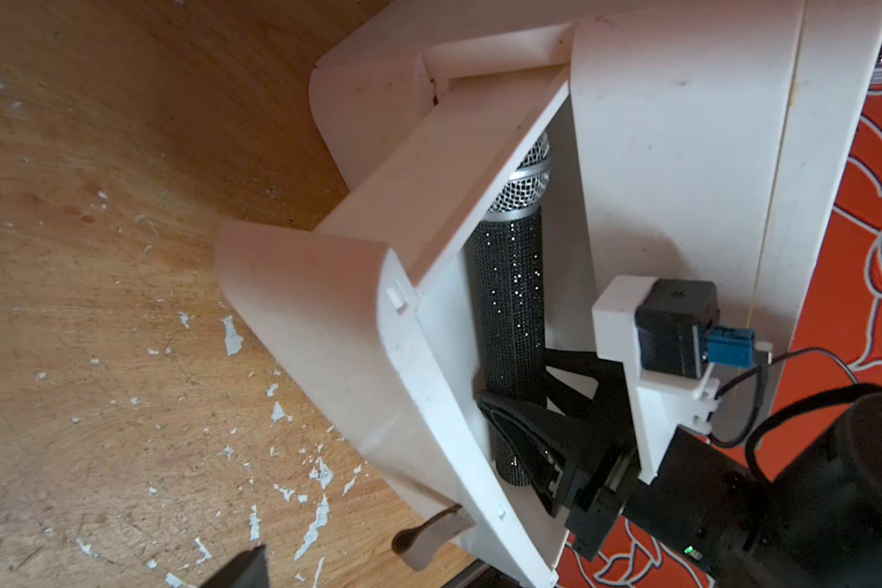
how much do we translate the arm in the plane at right angles to the fingers to target the microphone at pixel 502,247 1.0 cm right, then 1.3 cm up
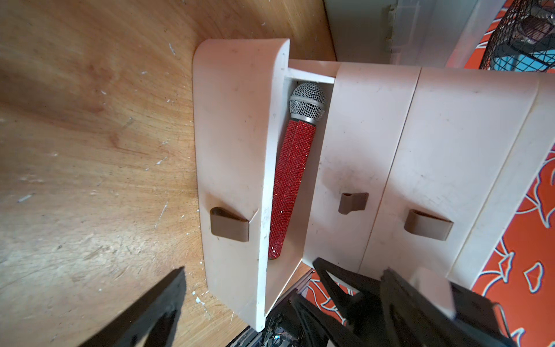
how much do we translate the arm in the plane at right angles to the fingers to target the microphone at pixel 307,100 3.3 cm right, then 5.1 cm up
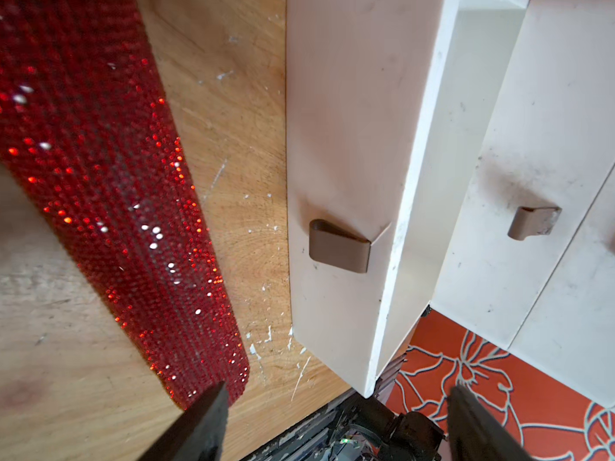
how much do we translate the arm in the plane at right angles to the fingers to target the drawer at pixel 601,36 15.3 cm right, then 10.8 cm up
